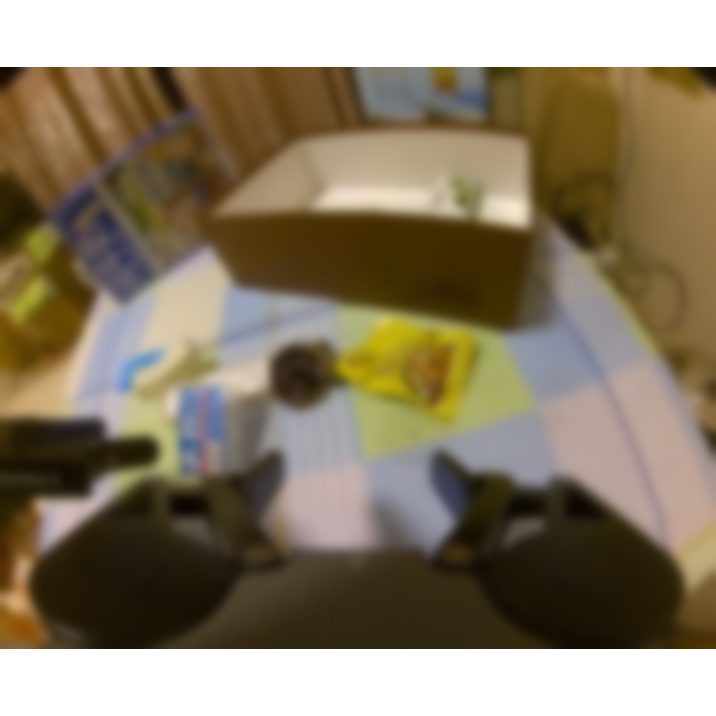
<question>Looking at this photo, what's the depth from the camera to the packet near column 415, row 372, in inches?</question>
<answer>11.1</answer>
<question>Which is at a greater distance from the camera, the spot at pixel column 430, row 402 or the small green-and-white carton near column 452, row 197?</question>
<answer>small green-and-white carton near column 452, row 197</answer>
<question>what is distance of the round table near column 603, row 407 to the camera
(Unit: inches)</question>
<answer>9.1</answer>
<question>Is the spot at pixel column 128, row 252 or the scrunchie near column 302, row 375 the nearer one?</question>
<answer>scrunchie near column 302, row 375</answer>
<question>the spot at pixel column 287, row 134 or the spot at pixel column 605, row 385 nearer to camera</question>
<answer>spot at pixel column 605, row 385</answer>
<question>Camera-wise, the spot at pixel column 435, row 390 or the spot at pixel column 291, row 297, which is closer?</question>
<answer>spot at pixel column 435, row 390</answer>
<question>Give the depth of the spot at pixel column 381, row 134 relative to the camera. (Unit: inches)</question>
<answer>15.1</answer>
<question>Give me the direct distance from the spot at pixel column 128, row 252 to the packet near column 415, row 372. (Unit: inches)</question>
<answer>19.3</answer>
